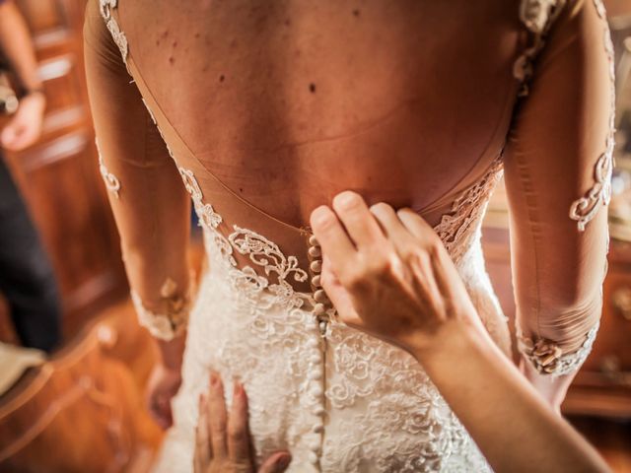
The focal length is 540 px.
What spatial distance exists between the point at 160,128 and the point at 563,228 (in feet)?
1.44

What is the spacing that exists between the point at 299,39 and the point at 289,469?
0.55 meters

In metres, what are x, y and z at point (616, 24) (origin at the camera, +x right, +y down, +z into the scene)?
(0.85, -0.60, 1.52)

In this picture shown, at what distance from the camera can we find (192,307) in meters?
0.92

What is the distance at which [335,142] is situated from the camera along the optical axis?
0.49 m

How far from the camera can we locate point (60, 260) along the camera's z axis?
225cm

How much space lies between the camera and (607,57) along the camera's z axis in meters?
0.46

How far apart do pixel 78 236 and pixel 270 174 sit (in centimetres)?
201

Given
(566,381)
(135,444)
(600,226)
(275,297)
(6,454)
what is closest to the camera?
(600,226)

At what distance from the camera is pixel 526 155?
50cm

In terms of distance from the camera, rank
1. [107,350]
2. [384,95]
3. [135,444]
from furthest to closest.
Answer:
[107,350]
[135,444]
[384,95]

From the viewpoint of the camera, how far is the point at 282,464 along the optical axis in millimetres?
722

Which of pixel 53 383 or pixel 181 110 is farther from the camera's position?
pixel 53 383

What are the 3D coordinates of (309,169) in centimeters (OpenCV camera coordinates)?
(-1, -6, 52)

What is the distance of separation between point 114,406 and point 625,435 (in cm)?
163

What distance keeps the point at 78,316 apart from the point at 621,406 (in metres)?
2.12

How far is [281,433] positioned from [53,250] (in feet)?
5.98

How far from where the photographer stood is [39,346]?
2.06 meters

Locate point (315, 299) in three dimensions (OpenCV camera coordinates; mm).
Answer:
(-1, 73, 632)

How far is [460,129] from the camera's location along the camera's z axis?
47 cm

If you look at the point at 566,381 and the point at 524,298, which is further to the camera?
the point at 566,381

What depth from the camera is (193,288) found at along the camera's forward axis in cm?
93

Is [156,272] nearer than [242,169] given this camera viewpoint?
No
